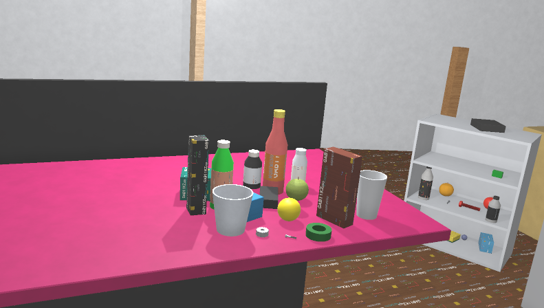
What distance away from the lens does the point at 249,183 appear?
1.366m

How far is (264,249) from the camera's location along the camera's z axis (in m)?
1.040

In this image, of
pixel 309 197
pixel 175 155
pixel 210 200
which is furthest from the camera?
pixel 175 155

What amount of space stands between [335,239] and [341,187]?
0.412ft

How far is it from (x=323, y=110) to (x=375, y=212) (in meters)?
0.639

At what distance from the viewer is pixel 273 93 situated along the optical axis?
1685 mm

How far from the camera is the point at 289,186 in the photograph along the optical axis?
4.254 feet

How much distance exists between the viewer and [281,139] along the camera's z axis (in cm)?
130.6

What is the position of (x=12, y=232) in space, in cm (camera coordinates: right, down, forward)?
(-55.0, 16.5, 102.7)

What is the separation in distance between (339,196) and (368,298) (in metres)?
1.273

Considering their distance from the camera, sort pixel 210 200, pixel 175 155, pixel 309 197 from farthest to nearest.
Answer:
pixel 175 155
pixel 309 197
pixel 210 200

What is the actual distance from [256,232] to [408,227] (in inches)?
15.26

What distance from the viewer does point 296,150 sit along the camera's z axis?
1.385 m

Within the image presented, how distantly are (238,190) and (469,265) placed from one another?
197.1 centimetres

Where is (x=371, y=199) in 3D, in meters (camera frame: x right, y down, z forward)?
(0.247, 0.112, 1.211)

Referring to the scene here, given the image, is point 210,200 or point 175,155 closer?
point 210,200

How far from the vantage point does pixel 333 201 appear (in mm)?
1180

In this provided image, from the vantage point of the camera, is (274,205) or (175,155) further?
(175,155)

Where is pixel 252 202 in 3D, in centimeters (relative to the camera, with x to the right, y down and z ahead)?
(-4.6, 11.5, 115.8)

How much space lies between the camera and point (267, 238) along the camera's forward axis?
109.0 cm

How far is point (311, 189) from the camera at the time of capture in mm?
1406

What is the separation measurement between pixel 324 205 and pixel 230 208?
0.873ft
